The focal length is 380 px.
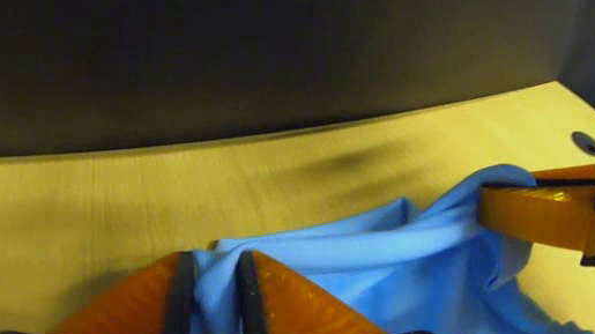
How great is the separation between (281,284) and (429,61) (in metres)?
0.221

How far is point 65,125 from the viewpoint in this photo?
0.197 metres

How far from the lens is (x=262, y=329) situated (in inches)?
3.87

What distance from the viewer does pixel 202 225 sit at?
23.6 centimetres

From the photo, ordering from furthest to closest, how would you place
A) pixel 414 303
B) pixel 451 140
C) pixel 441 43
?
pixel 451 140
pixel 441 43
pixel 414 303

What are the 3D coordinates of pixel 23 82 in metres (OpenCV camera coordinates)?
(-0.137, -0.042, 0.147)

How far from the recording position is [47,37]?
0.418 feet

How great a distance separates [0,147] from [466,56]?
14.42 inches

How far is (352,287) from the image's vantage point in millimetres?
205

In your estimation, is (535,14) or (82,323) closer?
(82,323)

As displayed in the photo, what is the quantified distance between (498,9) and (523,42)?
9.8 centimetres

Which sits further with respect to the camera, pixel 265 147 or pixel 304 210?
pixel 265 147

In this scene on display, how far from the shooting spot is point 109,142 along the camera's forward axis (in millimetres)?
234

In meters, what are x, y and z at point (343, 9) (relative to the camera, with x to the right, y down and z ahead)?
(0.027, -0.091, 0.179)

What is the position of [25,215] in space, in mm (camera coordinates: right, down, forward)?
(-176, 48, 202)

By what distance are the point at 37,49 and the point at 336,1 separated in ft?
0.492

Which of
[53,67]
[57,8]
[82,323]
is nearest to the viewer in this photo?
[82,323]

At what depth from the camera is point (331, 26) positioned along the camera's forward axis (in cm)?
18.9

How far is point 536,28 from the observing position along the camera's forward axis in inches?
11.21

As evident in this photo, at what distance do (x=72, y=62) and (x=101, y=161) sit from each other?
0.117 meters

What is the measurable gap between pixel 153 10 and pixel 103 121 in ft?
0.334

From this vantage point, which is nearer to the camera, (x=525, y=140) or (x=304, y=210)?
(x=304, y=210)

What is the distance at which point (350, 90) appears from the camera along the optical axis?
0.266m
